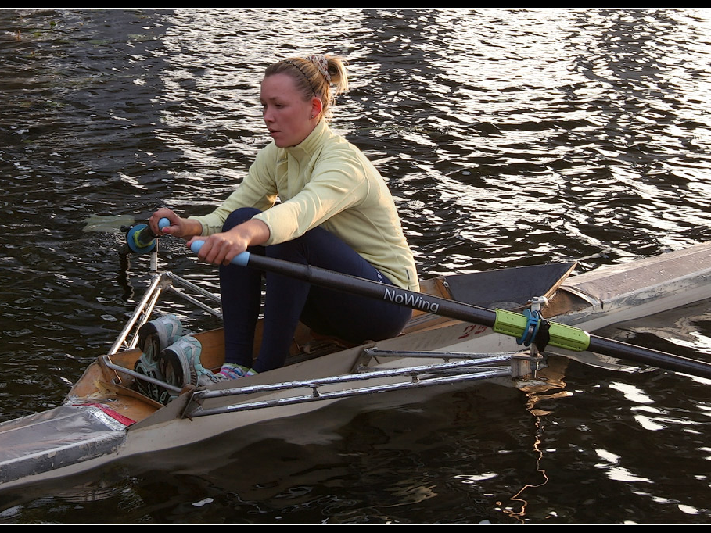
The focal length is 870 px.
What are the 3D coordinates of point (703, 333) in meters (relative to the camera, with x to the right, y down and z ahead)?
(2.28, 0.44, 5.71)

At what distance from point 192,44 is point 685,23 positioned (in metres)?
8.23

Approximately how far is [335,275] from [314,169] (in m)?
0.77

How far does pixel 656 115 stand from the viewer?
410 inches

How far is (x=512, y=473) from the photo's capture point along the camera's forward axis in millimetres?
4225

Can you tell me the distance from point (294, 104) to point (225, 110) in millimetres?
6466

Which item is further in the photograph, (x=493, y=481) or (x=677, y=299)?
(x=677, y=299)

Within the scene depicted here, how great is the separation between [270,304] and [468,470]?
126 centimetres

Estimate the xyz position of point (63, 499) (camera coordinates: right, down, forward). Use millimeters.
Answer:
(-1253, 999, 3751)

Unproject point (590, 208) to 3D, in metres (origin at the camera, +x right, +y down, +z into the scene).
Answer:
(2.12, -0.53, 7.87)

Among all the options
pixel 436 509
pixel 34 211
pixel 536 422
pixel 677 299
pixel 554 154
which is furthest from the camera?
pixel 554 154

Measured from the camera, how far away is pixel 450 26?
1445cm

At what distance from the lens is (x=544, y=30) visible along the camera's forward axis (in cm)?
1446

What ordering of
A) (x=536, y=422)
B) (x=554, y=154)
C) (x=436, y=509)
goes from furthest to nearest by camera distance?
1. (x=554, y=154)
2. (x=536, y=422)
3. (x=436, y=509)

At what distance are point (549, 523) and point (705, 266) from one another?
295 centimetres

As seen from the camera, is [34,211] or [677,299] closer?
[677,299]

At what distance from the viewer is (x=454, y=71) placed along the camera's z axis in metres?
12.1

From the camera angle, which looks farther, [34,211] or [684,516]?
[34,211]

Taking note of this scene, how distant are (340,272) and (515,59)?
9.50m

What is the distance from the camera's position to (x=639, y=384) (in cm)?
513

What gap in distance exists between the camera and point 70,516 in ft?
12.1

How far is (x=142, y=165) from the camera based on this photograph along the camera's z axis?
8.58m

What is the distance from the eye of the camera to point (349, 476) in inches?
163
